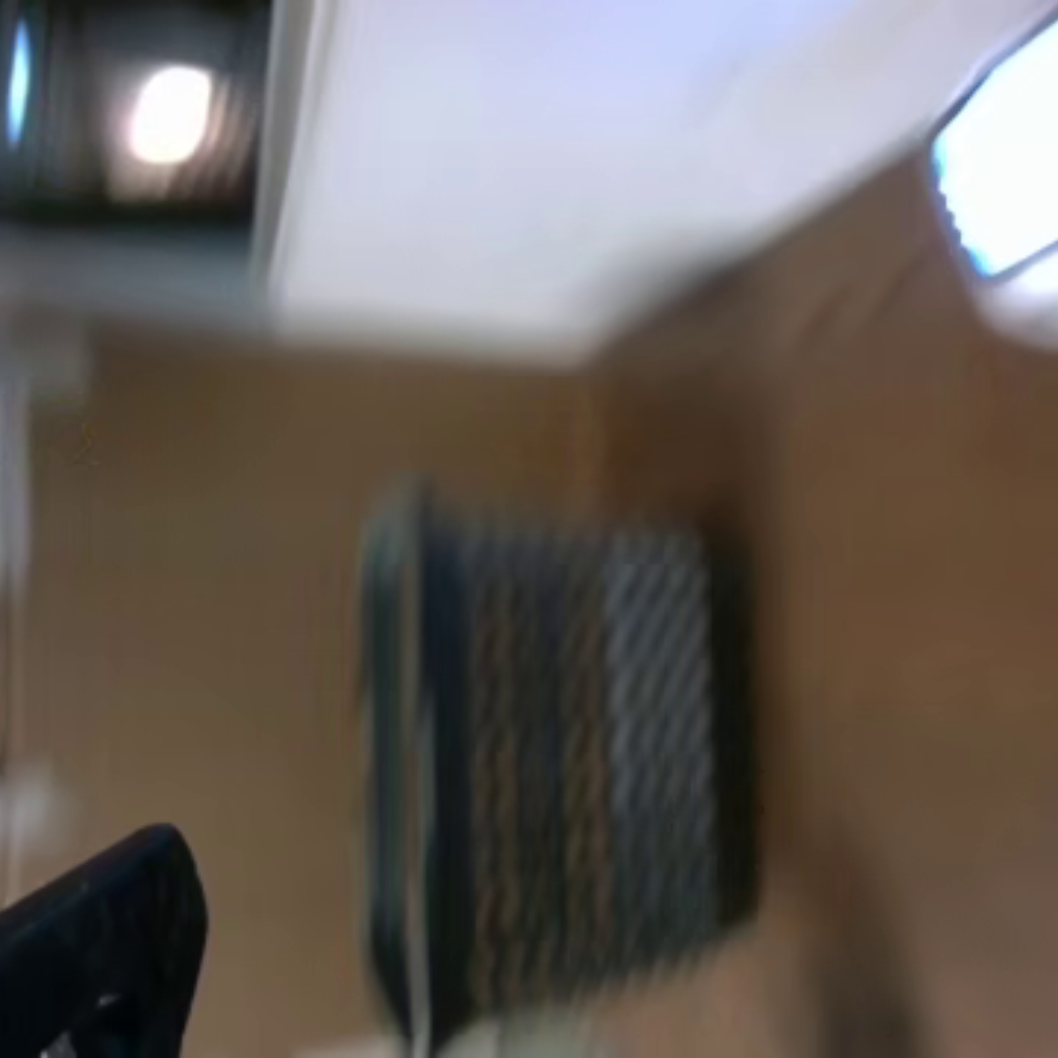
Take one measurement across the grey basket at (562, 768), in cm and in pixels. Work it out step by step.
True span ≈ 34.1 cm
Opposite edges: (553, 521), (564, 1000)
Span in the image = √((564 − 553)² + (1000 − 521)²) = 479 px
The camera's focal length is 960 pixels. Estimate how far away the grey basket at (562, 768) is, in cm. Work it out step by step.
Distance = focal length × true span / span in the image = 960 × 34.1 / 479 = 68.3 cm
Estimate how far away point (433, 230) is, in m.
0.791
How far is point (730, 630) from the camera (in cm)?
76.0
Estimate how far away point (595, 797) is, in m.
0.692
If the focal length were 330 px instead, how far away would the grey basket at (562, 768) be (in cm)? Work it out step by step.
Distance = focal length × true span / span in the image = 330 × 34.1 / 479 = 23.5 cm
